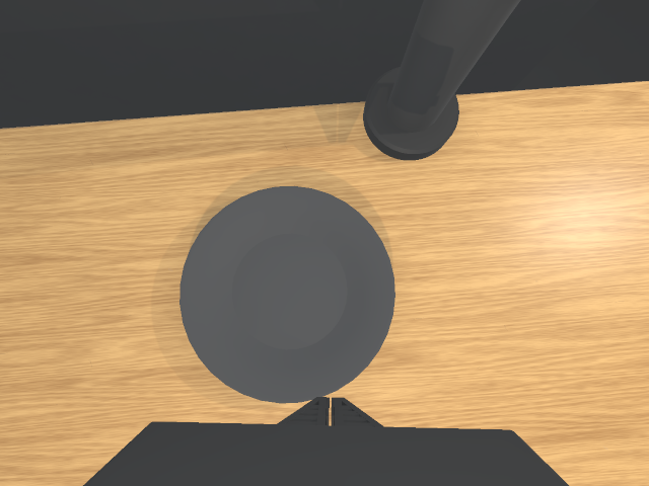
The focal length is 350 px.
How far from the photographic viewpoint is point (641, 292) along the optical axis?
333mm

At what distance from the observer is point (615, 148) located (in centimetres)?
35.2

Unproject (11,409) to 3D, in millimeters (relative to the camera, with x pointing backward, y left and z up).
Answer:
(-315, 279, -149)

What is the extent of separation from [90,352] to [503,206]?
16.16 inches

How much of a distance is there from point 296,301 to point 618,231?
31.6 cm

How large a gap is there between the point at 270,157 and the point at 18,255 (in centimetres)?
25.4

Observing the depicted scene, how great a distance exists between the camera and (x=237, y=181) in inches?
13.55

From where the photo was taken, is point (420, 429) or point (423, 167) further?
point (423, 167)

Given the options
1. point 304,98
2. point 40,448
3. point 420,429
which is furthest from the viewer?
point 304,98

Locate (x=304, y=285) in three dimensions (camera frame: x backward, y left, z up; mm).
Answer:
(-327, 18, -39)

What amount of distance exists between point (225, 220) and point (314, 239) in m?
0.083

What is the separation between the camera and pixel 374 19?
0.688 m

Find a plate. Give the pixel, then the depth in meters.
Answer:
(287, 295), 0.326 meters

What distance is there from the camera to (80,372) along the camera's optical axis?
0.320 m

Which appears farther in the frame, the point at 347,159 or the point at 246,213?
the point at 347,159

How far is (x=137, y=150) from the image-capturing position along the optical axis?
34.8 cm

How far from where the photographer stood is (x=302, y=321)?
32.3 cm

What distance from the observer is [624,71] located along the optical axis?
1.118m
